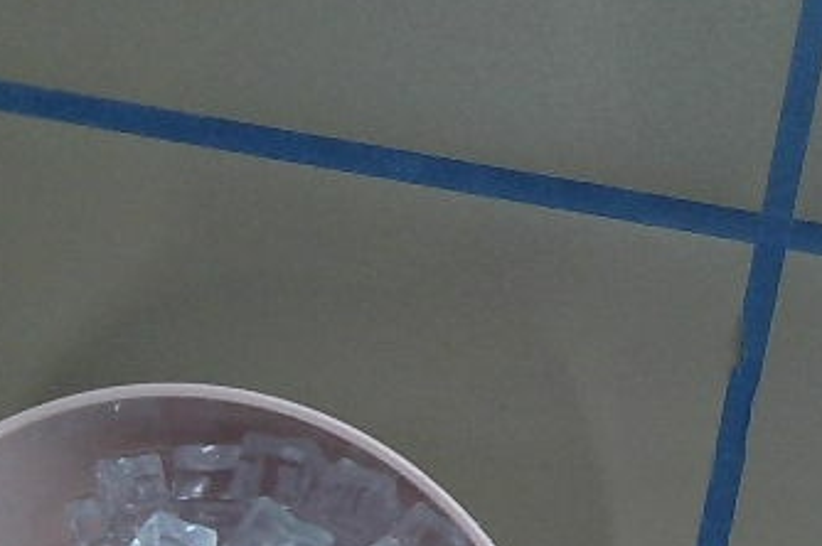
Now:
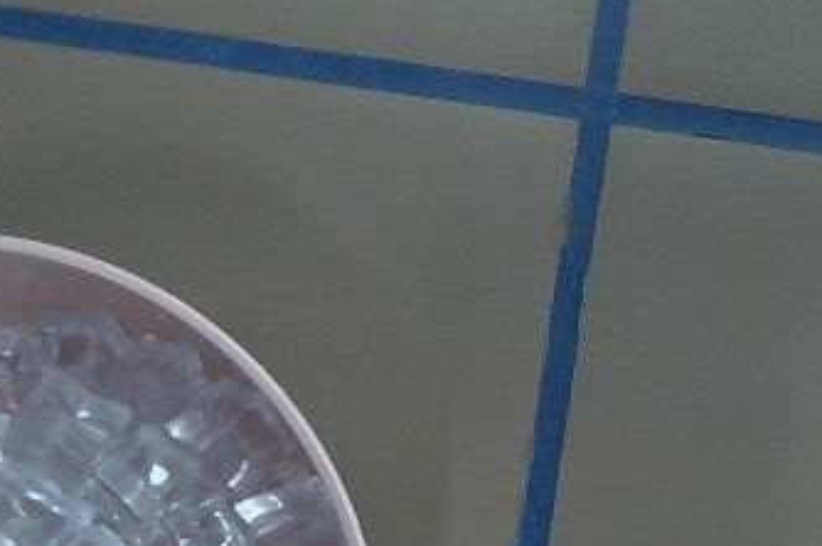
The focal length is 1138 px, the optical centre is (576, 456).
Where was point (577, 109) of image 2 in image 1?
[753, 233]
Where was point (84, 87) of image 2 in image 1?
[277, 198]
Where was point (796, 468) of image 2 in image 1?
out of view
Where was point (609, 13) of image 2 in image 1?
[788, 140]
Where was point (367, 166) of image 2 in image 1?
[546, 283]
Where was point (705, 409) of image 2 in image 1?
out of view
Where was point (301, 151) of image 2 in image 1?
[482, 266]
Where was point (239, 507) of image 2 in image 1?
out of view
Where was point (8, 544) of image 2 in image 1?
out of view
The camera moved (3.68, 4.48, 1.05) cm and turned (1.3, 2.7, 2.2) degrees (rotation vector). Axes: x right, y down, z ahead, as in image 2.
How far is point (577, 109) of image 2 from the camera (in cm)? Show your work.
In image 1: (753, 233)
Lens distortion: small
Without the rotation = (753, 233) rotated by (-1.3, -2.7, -2.2) degrees = (690, 255)
Parallax in y = 255 - 109 = 146 px
Pixels from centre = 255 - 456 = -201 px
Depth = (focal length * move down - pixels from centre * move ahead) / parallax = (1138 * 4.48 - (-201) * 1.05) / 146 = (5098.24 - (-211.05)) / 146 = 5309.29 / 146 = 36.4 cm
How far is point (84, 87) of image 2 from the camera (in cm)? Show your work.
In image 1: (277, 198)
Lens distortion: small
Without the rotation = (277, 198) rotated by (-1.3, -2.7, -2.2) degrees = (211, 234)
Parallax in y = 234 - 87 = 147 px
Pixels from centre = 234 - 456 = -222 px
Depth = (focal length * move down - pixels from centre * move ahead) / parallax = (1138 * 4.48 - (-222) * 1.05) / 147 = (5098.24 - (-233.1)) / 147 = 5331.34 / 147 = 36.3 cm
